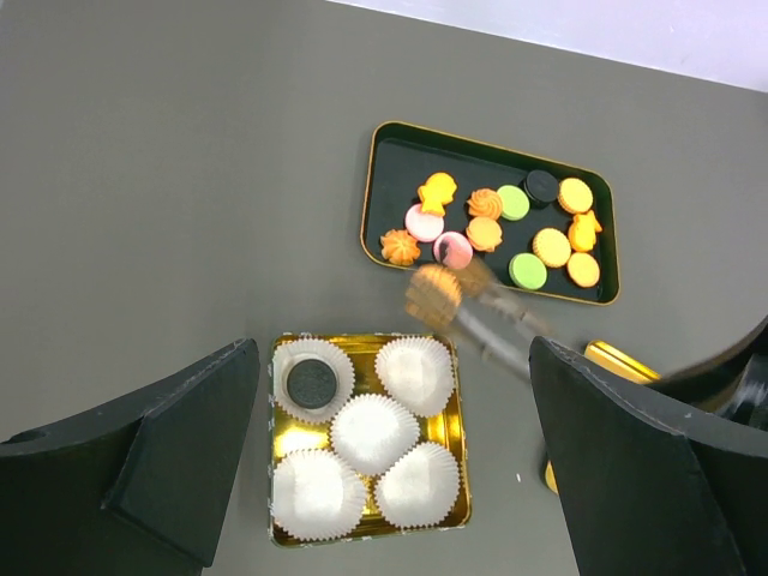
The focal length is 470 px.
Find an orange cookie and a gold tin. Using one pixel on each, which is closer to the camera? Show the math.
Orange cookie: pixel (484, 231), depth ≈ 53.1 cm
Gold tin: pixel (292, 435), depth ≈ 41.8 cm
Comparison: 41.8 < 53.1
Answer: gold tin
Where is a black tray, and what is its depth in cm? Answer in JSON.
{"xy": [409, 153], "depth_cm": 56.0}
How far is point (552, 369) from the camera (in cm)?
12.8
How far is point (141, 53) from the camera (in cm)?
51.3
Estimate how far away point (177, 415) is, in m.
0.095
